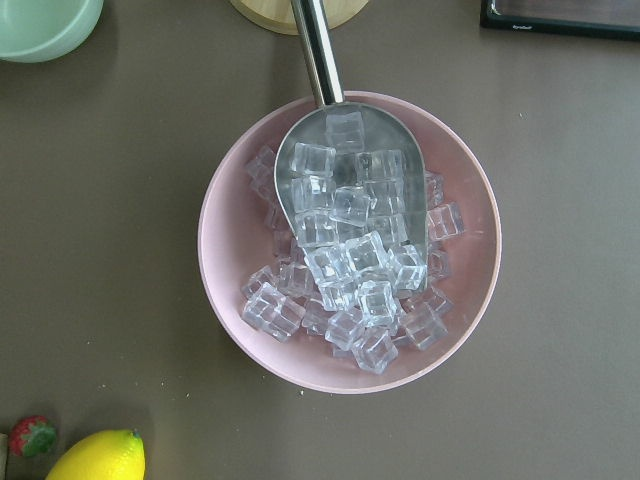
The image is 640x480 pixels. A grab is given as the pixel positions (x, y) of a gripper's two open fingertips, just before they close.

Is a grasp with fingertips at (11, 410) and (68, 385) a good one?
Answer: No

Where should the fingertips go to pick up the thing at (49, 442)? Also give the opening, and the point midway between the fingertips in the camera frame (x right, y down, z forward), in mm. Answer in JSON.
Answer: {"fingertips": [[24, 403], [57, 458]], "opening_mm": 54, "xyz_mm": [-237, 163, 390]}

